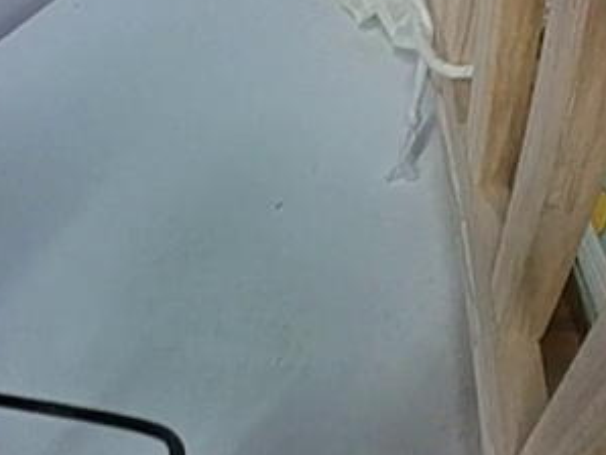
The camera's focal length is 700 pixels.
depth from camera for the spot at [574, 179]
Answer in centimetres.
Answer:
roughly 17.4 centimeters
In this picture, how far from the camera is the spot at [163, 350], in centimetres?
Answer:
roughly 38.5 centimeters
the spot at [17, 242] further than 90 centimeters from cam
Answer:
no
The spot at [312, 360] — depth, in centimetres?
Answer:
roughly 37.7 centimeters
